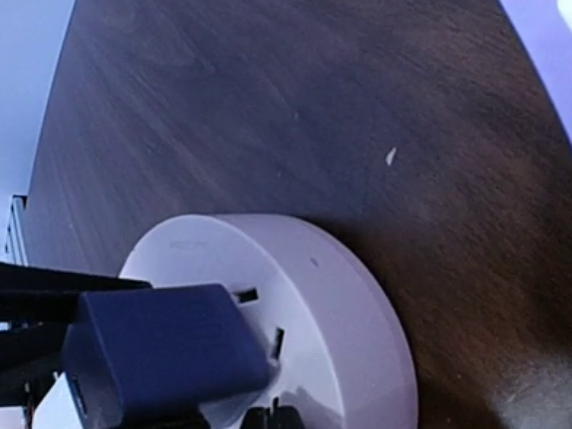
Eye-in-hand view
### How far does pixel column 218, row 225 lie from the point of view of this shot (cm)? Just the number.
11.9

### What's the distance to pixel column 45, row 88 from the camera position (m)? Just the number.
0.456

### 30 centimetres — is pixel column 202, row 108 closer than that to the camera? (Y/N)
Y

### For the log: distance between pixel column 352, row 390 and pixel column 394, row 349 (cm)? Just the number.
1.8

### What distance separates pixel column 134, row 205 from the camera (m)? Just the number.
0.237

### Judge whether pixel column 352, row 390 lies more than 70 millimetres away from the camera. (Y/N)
Y

